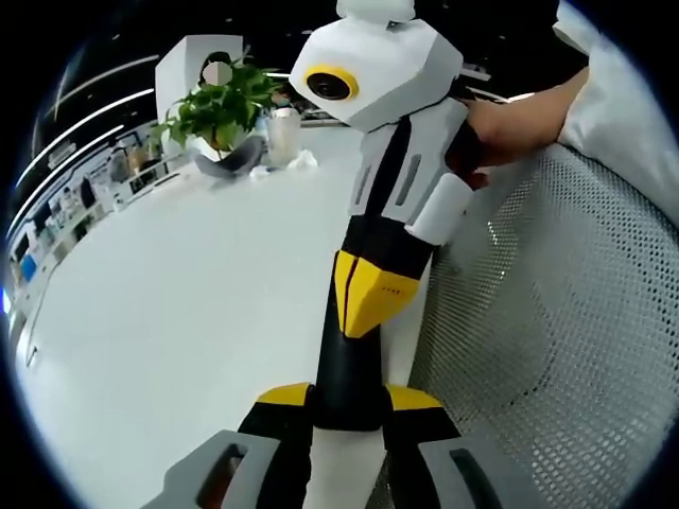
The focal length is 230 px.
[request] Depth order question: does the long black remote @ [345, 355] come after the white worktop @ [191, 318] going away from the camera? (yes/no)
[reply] No.
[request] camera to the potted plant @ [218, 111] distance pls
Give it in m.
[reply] The camera is separated from the potted plant @ [218, 111] by 0.356 meters.
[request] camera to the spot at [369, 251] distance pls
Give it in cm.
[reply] Measured from the camera, the spot at [369, 251] is 10.7 centimeters away.
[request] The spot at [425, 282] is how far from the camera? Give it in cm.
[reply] The distance between the lens and the spot at [425, 282] is 19.1 centimeters.
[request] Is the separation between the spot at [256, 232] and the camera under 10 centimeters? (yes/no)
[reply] No.
